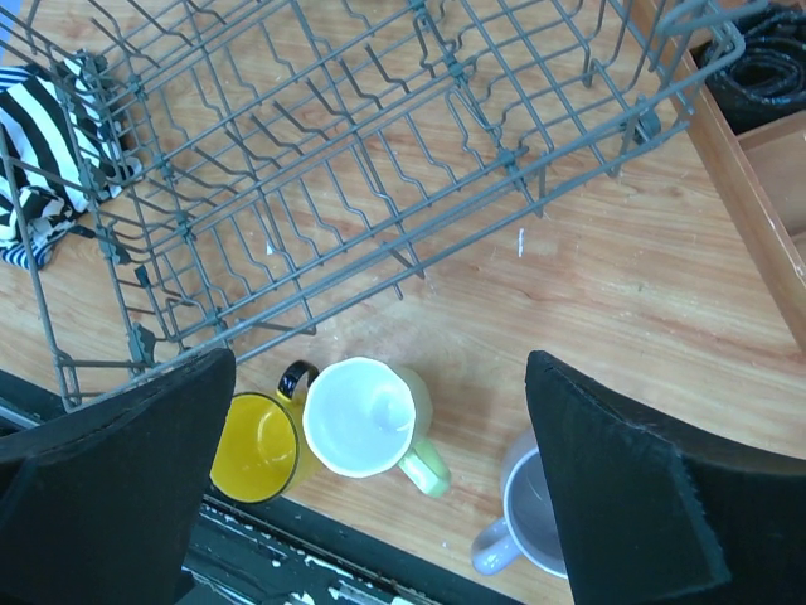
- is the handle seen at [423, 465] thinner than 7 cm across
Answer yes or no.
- yes
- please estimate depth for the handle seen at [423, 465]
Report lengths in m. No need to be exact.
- Approximately 0.34 m.
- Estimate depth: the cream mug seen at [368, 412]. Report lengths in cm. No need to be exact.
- Roughly 43 cm.
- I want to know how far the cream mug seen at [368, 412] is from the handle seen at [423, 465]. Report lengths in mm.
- Roughly 101 mm in a straight line.
